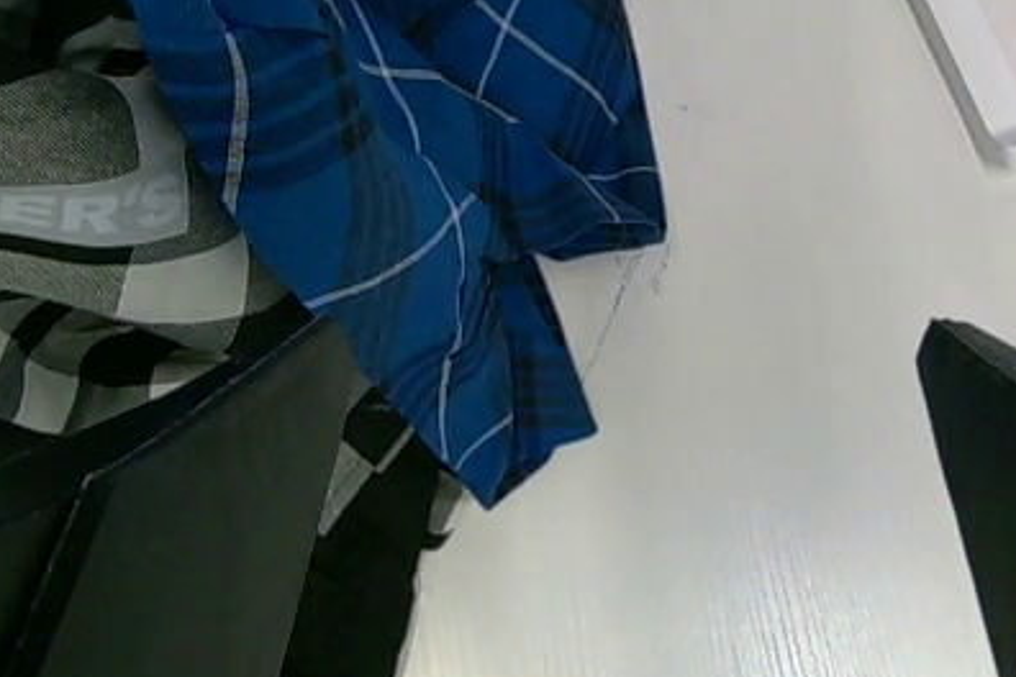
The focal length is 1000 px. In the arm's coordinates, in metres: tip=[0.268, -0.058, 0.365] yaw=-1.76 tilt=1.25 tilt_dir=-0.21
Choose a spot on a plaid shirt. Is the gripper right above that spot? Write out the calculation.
Plaid shirt: pixel (404, 93)
Where the gripper would land: (584, 529)
Offset right in the image ≈ -0.070 m
Offset up in the image ≈ 0.124 m
Image right, in the arm's axes = (cos(yaw), sin(yaw)) = (cos(-1.76), sin(-1.76)) = (-0.188, -0.982)
Image up, in the arm's axes = (-sin(yaw), cos(yaw)) = (0.982, -0.188)
Move = offset right * image right + offset up * image up = -0.070 * (-0.188, -0.982) + 0.124 * (0.982, -0.188) = (0.135, 0.045) m
New position = tip + move = (0.268, -0.058) + (0.135, 0.045) = (0.403, -0.013) m
Length of the move = sqrt(0.135^2 + 0.045^2) = 0.142 m
Lined up (within 0.02 m)? 0.142 >= 0.02, so no
